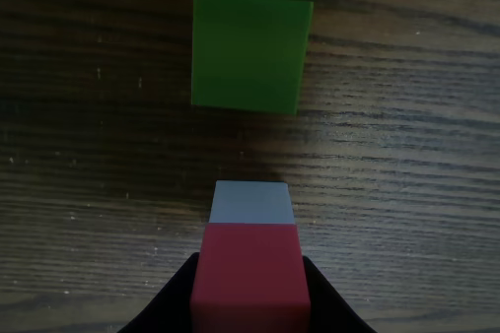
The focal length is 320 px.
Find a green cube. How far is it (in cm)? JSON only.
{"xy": [250, 28], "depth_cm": 7.1}
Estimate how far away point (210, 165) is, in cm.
11.4
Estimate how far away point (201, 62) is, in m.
0.07
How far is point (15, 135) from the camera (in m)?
0.11
